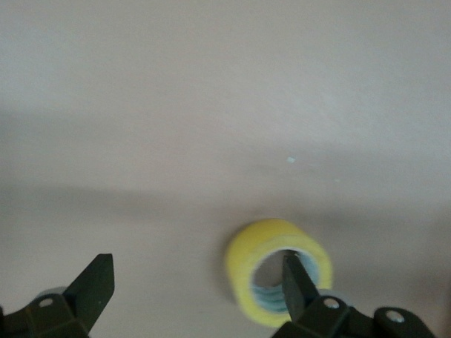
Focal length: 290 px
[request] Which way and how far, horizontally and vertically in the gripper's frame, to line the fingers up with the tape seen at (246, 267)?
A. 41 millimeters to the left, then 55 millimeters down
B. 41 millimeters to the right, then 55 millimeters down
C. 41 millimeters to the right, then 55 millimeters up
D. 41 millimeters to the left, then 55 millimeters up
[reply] B.
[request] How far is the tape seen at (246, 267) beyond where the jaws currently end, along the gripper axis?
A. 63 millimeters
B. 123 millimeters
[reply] B.
